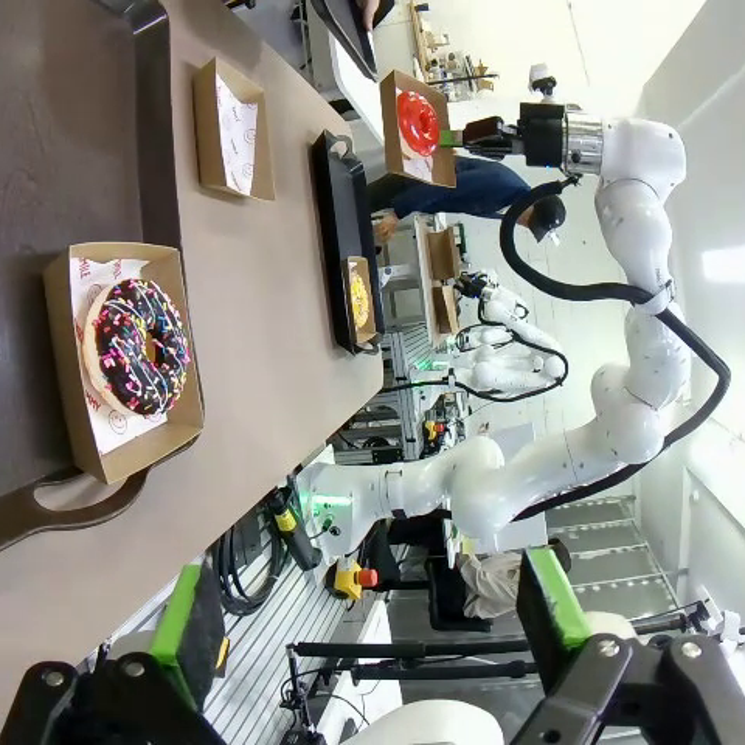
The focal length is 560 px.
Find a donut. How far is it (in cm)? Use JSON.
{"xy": [137, 356], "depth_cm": 33.7}
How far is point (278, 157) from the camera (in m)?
0.753
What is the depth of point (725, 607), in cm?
298.9
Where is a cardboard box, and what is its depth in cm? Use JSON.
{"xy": [444, 256], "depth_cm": 277.7}
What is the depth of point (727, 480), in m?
3.100
